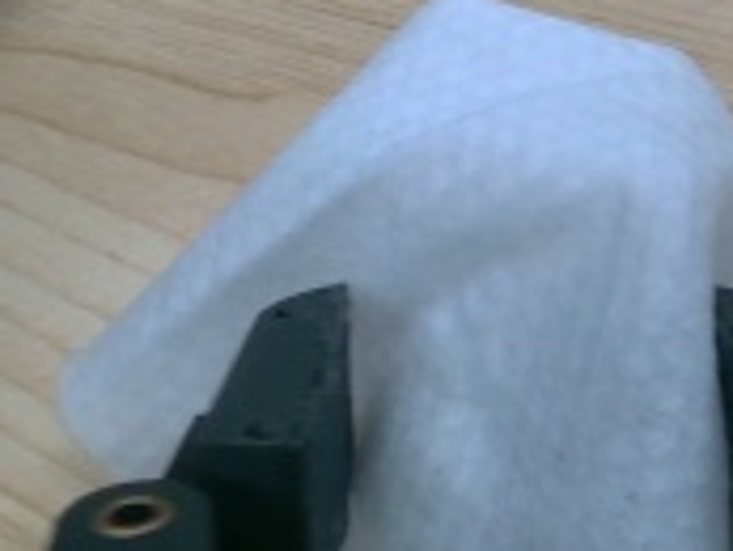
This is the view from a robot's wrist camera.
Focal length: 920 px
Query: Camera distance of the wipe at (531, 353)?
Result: 0.089 metres
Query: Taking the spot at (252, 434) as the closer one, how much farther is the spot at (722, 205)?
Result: 0.027 metres
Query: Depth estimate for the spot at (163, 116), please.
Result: 0.152 metres
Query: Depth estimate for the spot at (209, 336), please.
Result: 0.106 metres
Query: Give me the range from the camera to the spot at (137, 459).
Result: 0.105 metres
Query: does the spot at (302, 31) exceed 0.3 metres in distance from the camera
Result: no
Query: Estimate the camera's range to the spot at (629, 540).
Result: 0.080 metres
